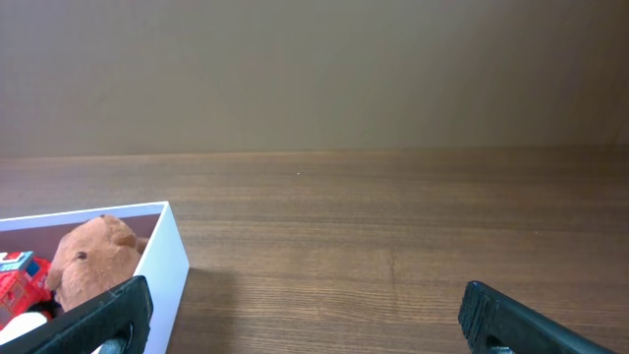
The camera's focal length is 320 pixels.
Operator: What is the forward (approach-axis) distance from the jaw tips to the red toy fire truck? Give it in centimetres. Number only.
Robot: 14.3
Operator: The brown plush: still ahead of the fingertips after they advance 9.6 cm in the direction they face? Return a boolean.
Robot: True
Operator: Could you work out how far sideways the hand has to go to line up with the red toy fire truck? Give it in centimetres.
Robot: 26.0 to the left
